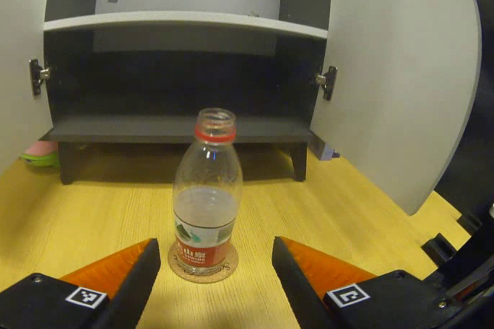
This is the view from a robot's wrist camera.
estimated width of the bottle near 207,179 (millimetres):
56
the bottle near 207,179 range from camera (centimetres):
16.8
